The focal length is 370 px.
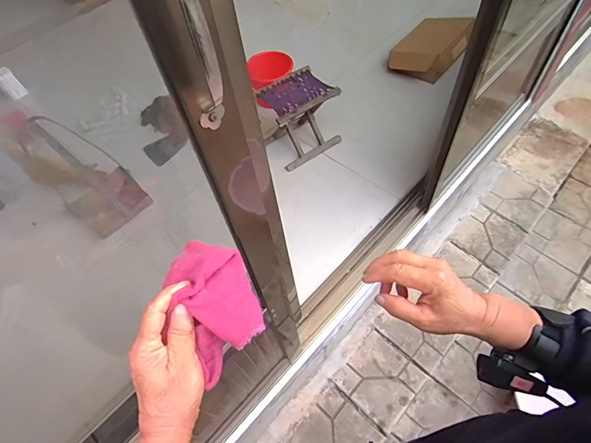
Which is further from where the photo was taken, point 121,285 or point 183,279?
point 121,285

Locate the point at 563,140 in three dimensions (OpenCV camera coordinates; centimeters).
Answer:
(122.1, -36.9, 166.9)

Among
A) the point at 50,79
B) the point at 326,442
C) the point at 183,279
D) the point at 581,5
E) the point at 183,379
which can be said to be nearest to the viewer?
the point at 183,379

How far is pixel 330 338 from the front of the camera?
1.163 metres

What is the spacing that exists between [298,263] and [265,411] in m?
0.485

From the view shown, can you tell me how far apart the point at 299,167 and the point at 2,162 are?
4.031 ft

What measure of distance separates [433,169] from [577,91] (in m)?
1.119

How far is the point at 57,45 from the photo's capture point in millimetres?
1928

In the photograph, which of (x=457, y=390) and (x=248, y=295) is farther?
(x=457, y=390)

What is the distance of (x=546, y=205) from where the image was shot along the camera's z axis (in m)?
1.494

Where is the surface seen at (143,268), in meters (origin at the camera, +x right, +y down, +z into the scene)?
(-0.610, 0.190, 1.473)

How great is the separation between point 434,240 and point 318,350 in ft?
2.121

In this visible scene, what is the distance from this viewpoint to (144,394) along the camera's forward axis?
1.032 feet

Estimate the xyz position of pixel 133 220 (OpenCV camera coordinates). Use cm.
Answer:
(-64.3, -0.3, 145.6)

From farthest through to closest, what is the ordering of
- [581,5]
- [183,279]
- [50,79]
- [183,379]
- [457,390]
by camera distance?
[50,79] → [581,5] → [457,390] → [183,279] → [183,379]

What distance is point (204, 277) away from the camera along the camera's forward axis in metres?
0.345

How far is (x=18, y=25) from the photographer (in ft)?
5.930

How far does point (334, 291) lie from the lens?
3.902ft

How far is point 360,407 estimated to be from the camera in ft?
3.808

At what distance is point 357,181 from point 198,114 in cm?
114.5

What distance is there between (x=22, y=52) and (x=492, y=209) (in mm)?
2402

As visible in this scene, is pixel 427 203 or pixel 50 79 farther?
pixel 50 79

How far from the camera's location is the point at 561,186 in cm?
159.3
